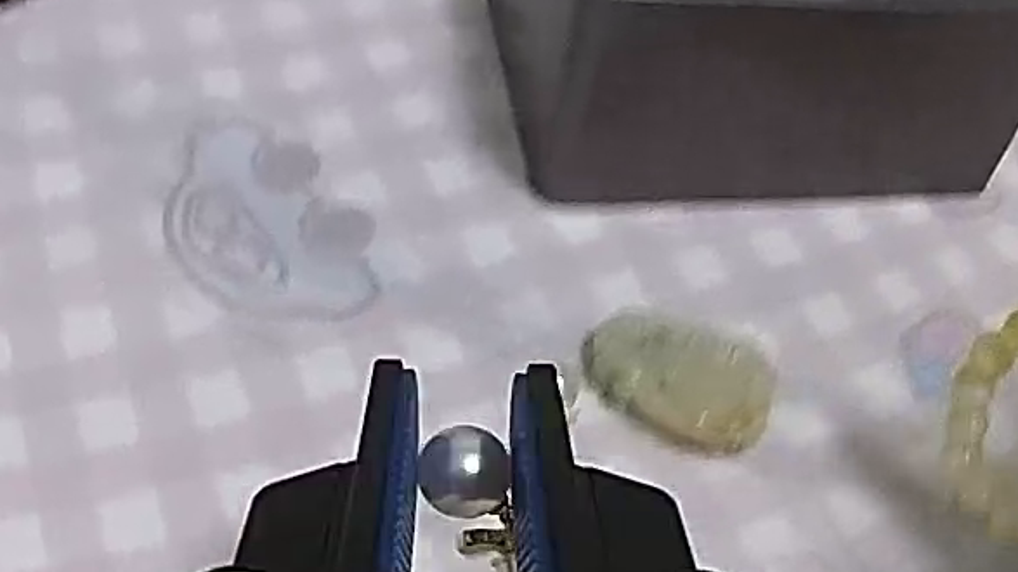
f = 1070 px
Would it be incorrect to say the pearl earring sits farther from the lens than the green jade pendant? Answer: yes
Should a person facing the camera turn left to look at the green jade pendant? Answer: yes
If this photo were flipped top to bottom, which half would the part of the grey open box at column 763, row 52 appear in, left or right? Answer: right
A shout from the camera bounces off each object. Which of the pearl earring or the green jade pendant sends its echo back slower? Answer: the green jade pendant
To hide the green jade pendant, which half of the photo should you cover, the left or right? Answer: right
